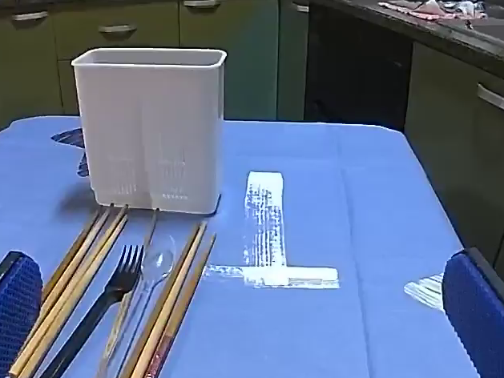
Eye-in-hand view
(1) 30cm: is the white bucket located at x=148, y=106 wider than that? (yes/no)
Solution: No
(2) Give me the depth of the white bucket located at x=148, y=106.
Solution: ~45.5cm
